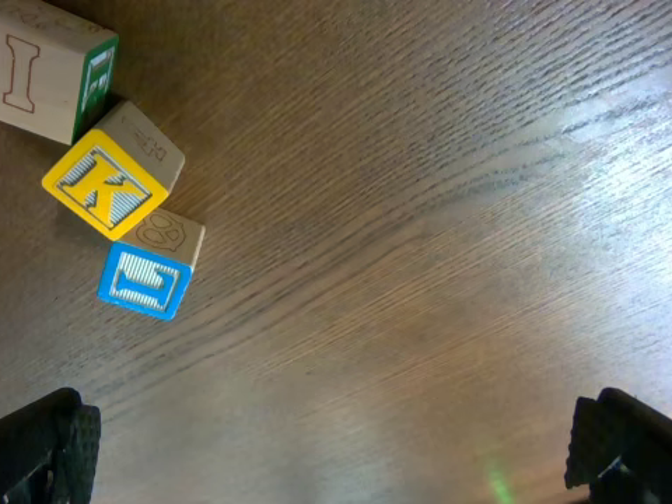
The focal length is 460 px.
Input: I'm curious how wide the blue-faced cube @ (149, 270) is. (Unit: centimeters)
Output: About 2.9 cm.
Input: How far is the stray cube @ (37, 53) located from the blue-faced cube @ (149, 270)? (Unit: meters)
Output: About 0.077 m.
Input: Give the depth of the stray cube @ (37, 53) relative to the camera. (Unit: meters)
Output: About 0.122 m.
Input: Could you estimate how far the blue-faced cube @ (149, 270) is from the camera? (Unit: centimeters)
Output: About 16.7 cm.
